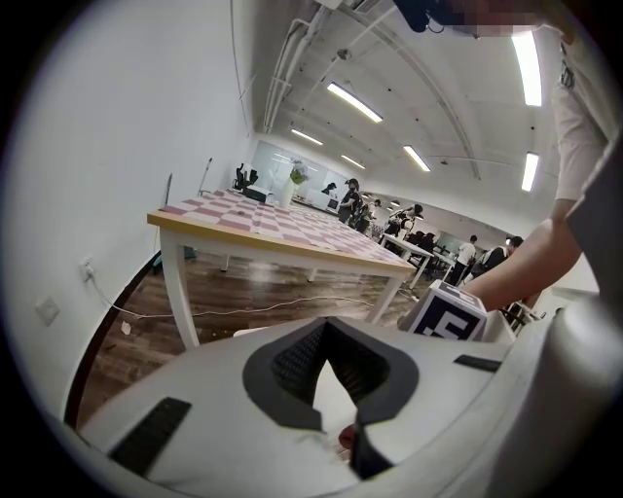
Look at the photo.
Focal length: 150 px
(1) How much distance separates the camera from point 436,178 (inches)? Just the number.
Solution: 125.9
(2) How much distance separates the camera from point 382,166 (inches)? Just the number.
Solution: 167.6
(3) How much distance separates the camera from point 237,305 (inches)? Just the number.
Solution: 37.2
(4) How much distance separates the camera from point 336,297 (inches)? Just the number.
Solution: 56.4
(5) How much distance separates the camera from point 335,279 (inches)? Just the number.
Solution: 68.6
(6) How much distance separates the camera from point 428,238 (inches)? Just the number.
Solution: 124.1
